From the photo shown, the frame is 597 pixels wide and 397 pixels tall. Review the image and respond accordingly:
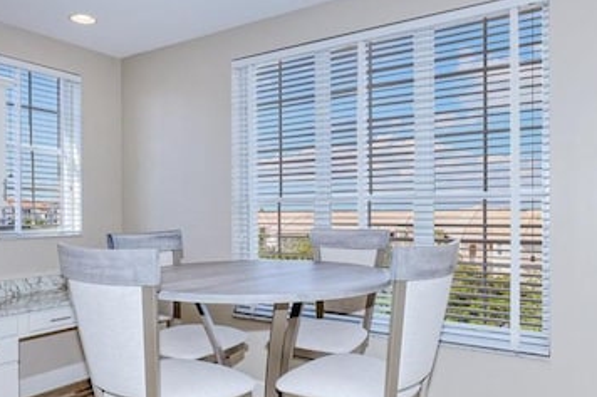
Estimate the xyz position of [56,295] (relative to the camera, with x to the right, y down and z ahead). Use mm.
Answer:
(-1713, 690, 3609)

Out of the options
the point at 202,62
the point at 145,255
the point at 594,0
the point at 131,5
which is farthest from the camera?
the point at 202,62

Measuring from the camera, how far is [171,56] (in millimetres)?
4278

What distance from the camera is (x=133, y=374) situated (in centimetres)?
155

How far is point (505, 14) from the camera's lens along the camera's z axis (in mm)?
2961

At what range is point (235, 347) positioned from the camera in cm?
256

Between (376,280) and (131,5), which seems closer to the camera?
(376,280)

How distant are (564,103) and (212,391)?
2.20 metres

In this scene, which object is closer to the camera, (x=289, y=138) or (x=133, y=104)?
(x=289, y=138)

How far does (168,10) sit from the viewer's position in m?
3.58

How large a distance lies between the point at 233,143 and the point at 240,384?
7.86 feet

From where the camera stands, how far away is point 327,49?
140 inches

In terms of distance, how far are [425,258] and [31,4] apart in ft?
10.1

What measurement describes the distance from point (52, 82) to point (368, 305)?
3.01 m

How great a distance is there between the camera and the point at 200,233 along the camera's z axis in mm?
4057

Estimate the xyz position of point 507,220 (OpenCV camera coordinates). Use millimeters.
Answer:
(1124, 126, 2924)

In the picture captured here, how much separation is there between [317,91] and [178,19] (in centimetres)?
111

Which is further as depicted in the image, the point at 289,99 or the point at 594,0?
the point at 289,99

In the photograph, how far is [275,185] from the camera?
3.79 m

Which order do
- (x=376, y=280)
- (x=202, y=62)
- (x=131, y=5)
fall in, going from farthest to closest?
1. (x=202, y=62)
2. (x=131, y=5)
3. (x=376, y=280)

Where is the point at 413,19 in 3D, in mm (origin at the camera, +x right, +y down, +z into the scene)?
(662, -1037, 3206)

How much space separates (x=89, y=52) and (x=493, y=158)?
3.26 metres

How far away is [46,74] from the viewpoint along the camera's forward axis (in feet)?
13.2
